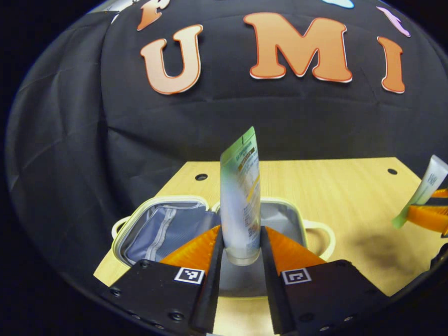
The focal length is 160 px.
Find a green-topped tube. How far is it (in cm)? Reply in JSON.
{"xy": [240, 190], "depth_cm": 10.3}
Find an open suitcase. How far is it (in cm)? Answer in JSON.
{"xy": [158, 223], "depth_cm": 36.9}
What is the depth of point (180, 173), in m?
0.725
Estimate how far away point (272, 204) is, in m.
0.414
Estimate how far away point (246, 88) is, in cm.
53.4
